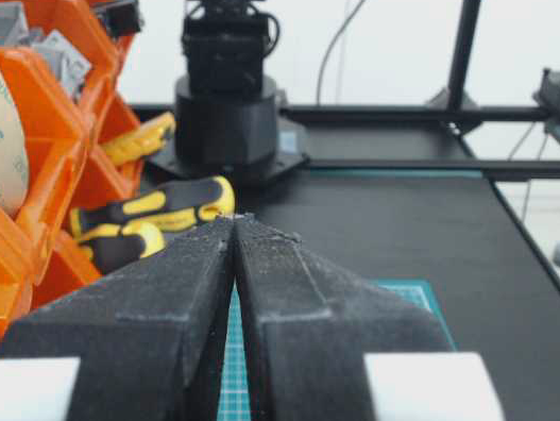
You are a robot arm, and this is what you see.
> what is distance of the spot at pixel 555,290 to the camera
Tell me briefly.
Depth: 0.612 meters.
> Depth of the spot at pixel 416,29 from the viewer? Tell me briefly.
It's about 1.746 meters away.
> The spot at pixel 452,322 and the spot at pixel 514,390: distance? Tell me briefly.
Looks like 0.079 meters.
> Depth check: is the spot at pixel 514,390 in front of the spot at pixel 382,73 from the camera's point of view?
Yes.
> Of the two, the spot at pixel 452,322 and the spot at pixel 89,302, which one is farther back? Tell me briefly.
My answer is the spot at pixel 452,322.
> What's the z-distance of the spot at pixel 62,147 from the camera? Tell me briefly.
Depth: 0.427 meters.
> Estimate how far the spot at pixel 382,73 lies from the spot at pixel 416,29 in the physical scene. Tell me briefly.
The distance is about 0.142 meters.
